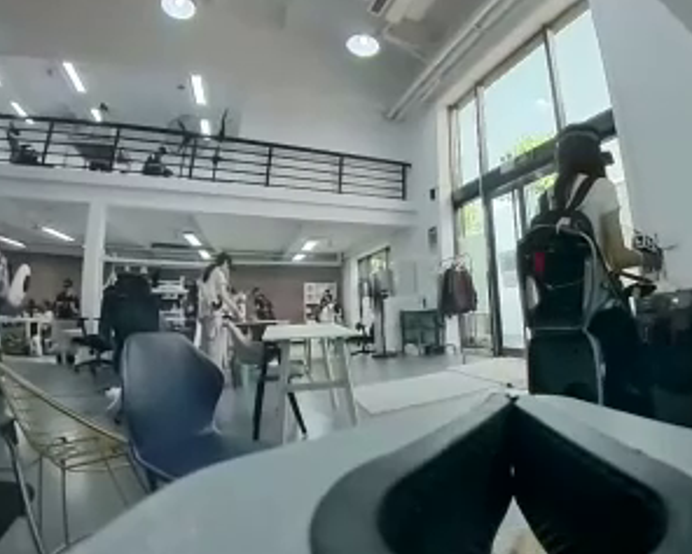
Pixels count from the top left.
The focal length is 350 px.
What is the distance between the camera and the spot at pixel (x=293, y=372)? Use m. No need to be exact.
2.80 meters
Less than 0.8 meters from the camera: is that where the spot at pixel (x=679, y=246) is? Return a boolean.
false
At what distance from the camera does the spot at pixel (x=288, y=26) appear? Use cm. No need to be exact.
585 centimeters
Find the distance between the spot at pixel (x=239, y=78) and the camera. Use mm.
6401 millimeters
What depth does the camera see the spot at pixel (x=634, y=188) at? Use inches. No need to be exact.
87 inches
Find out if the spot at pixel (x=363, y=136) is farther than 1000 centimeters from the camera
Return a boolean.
false
